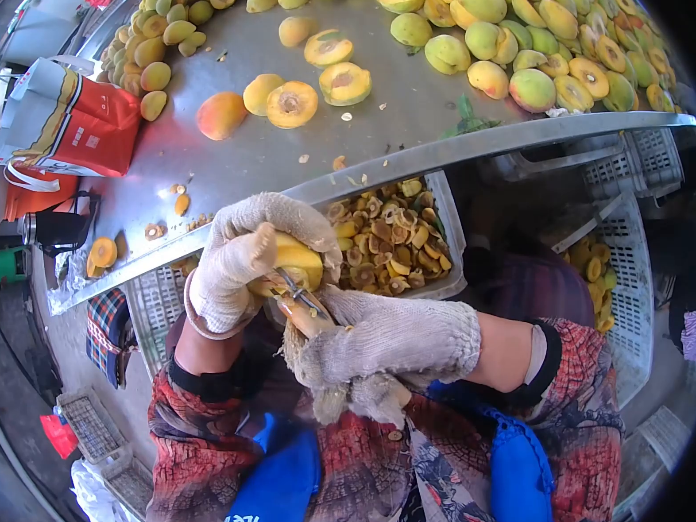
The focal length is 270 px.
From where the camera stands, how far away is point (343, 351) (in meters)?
0.147

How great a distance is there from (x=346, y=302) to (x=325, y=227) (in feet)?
0.167

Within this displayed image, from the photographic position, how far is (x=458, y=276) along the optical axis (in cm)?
41.5

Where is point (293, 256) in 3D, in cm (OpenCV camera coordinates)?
(-3.3, -0.2, 16.0)

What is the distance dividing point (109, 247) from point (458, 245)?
626 mm

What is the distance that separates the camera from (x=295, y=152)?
0.319m

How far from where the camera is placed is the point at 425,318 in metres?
0.161

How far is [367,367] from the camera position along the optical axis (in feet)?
0.480

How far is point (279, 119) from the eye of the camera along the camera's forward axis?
0.286 metres

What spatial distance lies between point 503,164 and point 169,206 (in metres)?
0.611

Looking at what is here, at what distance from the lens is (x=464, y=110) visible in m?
0.277

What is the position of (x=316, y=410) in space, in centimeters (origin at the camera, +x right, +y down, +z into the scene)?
(-1.7, 9.4, 15.1)

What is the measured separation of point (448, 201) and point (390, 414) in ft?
1.120

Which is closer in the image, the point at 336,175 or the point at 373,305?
the point at 373,305

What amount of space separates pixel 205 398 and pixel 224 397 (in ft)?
0.072

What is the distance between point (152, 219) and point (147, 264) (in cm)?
10.6

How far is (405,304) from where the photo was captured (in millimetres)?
172

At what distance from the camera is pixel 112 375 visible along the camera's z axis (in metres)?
0.612

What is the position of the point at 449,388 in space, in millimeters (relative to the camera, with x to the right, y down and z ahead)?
(107, 129, 242)

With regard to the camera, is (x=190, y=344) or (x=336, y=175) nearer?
(x=190, y=344)
